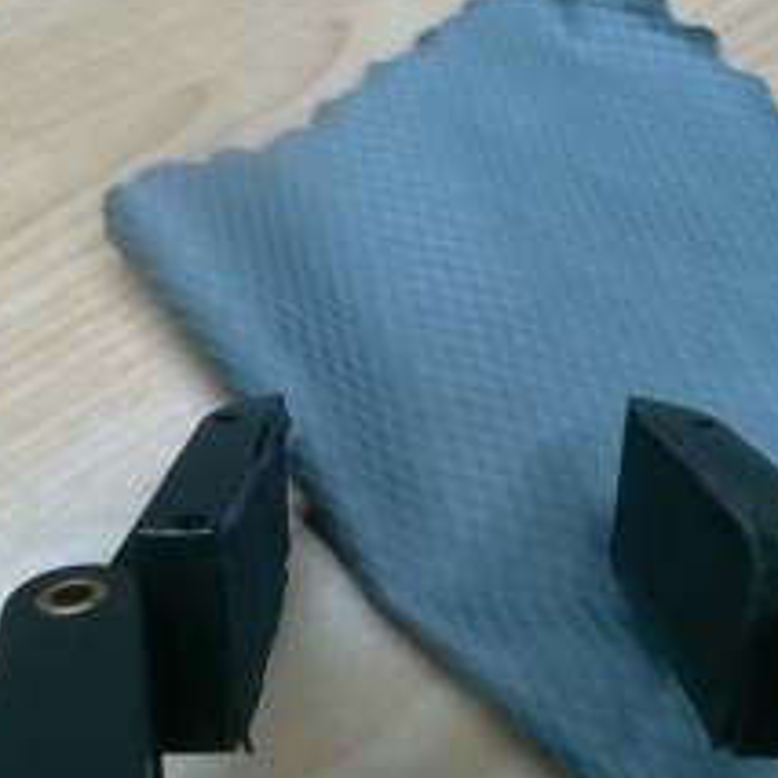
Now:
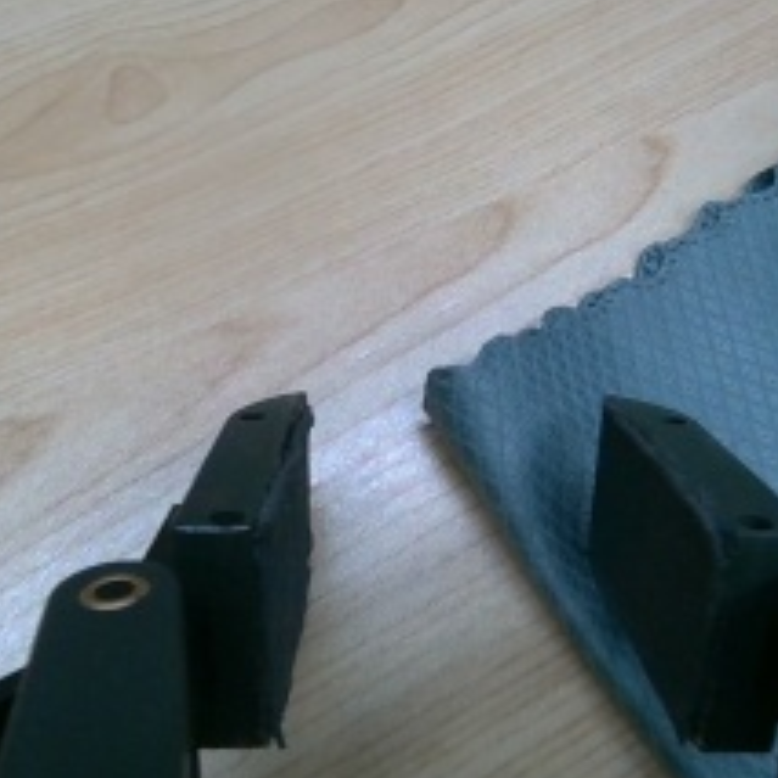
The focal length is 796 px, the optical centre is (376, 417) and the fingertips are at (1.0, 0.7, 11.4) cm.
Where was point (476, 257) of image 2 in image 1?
[169, 130]
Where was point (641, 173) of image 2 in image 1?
[322, 50]
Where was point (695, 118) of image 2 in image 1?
[375, 1]
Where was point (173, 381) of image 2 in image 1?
out of view
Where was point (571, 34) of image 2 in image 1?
out of view
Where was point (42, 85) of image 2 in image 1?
out of view
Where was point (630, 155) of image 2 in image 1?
[313, 36]
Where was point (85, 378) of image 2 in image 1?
out of view
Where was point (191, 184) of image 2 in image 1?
out of view
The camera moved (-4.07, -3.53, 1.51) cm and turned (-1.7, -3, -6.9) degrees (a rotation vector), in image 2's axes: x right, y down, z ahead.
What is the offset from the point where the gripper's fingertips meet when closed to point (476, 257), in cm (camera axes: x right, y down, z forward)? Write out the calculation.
Same point in image 1: (169, 130)
Lens distortion: small
With the camera's turn undone = (169, 130) rotated by (1.7, 3, 6.9) degrees = (248, 86)
Parallax in x = 248 - 476 = -228 px
Pixels from centre = 248 - 376 = -128 px
Depth = (focal length * move right - pixels from centre * move ahead) / parallax = (796 * (-4.07) - (-128) * 1.51) / (-228) = (-3239.72 - (-193.28)) / (-228) = -3046.44 / (-228) = 13.4 cm
Right of the camera = (x - centre x) * depth / focal length = (476 - 376) * 13.4 / 796 = 1.7 cm
Down from the camera = (y - centre y) * depth / focal length = (257 - 417) * 13.4 / 796 = -2.7 cm
Offset = (right, down, depth) - fingertips = (1.7, -2.7, 13.4) - (1.0, 0.7, 11.4) = (0.7, -3.4, 2.0) cm
Would closing now pinch that exact spot? no
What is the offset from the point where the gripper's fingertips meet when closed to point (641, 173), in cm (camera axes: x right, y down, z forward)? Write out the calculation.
Same point in image 1: (322, 50)
Lens distortion: small
With the camera's turn undone = (322, 50) rotated by (1.7, 3, 6.9) degrees = (410, 20)
Parallax in x = 410 - 641 = -231 px
Pixels from centre = 410 - 376 = 34 px
Depth = (focal length * move right - pixels from centre * move ahead) / parallax = (796 * (-4.07) - 34 * 1.51) / (-231) = (-3239.72 - 51.34) / (-231) = -3291.06 / (-231) = 14.2 cm
Right of the camera = (x - centre x) * depth / focal length = (641 - 376) * 14.2 / 796 = 4.7 cm
Down from the camera = (y - centre y) * depth / focal length = (173 - 417) * 14.2 / 796 = -4.4 cm
Offset = (right, down, depth) - fingertips = (4.7, -4.4, 14.2) - (1.0, 0.7, 11.4) = (3.7, -5.1, 2.8) cm
Would closing now pinch that exact spot? no
